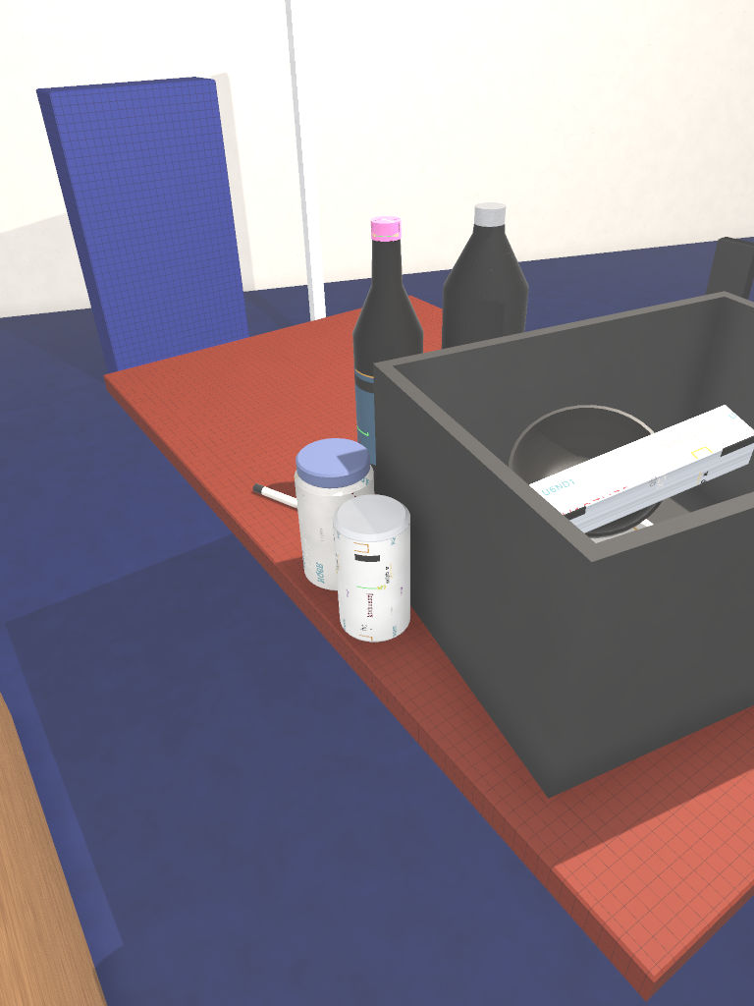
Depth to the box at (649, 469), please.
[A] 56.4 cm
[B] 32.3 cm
A
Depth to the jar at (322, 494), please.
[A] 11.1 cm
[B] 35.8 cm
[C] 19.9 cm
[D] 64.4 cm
D
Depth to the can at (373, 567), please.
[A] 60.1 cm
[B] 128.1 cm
A
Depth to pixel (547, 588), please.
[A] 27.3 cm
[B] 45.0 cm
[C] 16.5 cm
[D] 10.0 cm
B
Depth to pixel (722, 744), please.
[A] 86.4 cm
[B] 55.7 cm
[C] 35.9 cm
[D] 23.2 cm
B
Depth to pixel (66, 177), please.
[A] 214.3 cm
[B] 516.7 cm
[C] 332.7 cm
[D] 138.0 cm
A
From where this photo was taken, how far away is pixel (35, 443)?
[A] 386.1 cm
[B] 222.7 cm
B
